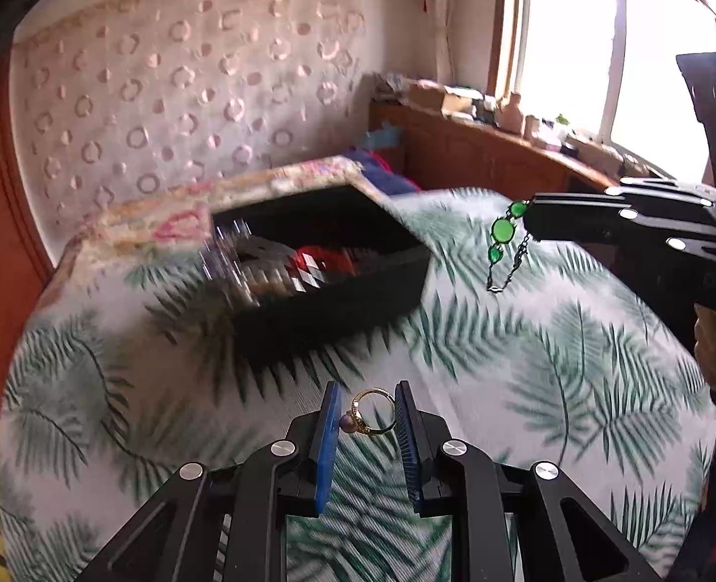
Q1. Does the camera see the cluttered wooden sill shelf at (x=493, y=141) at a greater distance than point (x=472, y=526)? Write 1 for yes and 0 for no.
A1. 1

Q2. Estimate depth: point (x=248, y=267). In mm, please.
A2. About 164 mm

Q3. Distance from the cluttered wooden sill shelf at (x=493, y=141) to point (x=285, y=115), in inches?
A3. About 51 in

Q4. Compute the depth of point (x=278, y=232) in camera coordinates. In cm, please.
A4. About 26 cm

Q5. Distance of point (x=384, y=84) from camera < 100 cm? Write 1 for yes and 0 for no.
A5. 0

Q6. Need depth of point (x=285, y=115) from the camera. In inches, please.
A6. About 68 in

